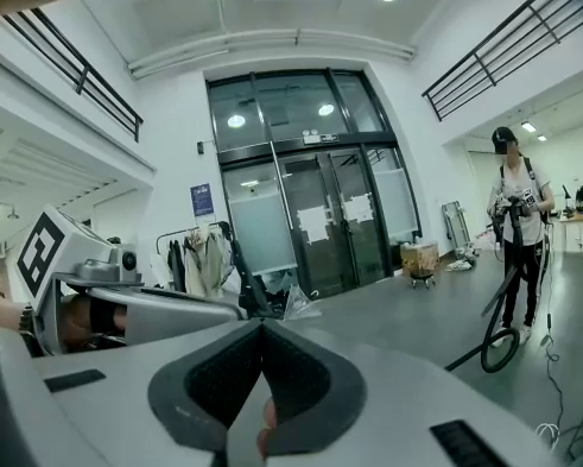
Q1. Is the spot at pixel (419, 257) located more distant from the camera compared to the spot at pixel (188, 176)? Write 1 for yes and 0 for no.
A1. 1

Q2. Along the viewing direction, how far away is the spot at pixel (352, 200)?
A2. 3.18 metres

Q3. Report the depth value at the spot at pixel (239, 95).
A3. 2.90 metres

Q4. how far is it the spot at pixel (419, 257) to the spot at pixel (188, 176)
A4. 4.02 metres

